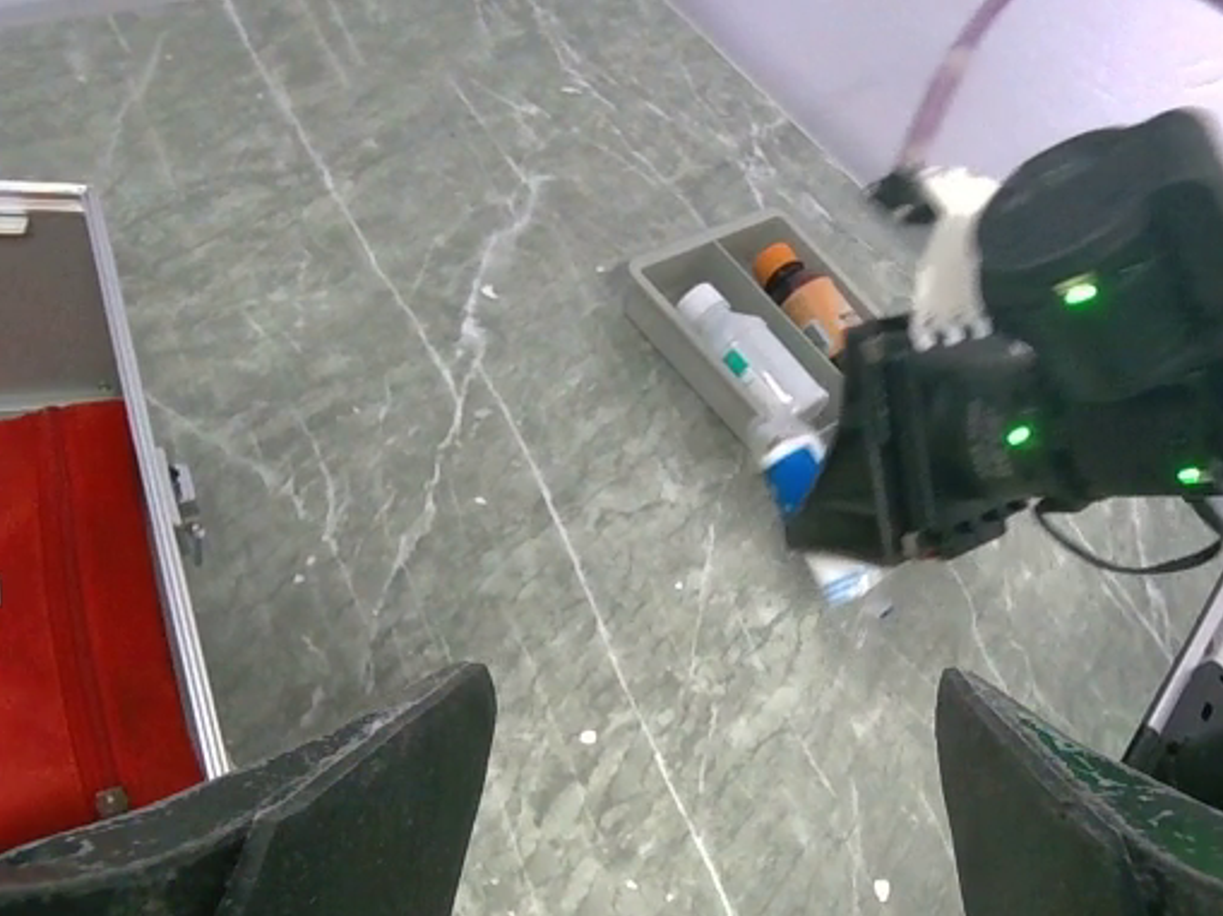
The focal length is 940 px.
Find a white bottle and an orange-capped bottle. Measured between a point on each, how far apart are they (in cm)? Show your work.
White bottle: pixel (782, 388), depth: about 53.4 cm
Orange-capped bottle: pixel (813, 304), depth: about 57.9 cm
Gap in the image plane: about 6.4 cm
Depth gap = 57.9 - 53.4 = 4.5 cm
Distance = sqrt(gap in the image plane^2 + depth gap^2) = sqrt(6.4^2 + 4.5^2) = 7.8 cm
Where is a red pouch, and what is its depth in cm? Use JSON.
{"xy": [87, 739], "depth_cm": 31.5}
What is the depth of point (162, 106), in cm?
50.3
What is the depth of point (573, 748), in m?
0.426
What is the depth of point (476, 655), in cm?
42.8
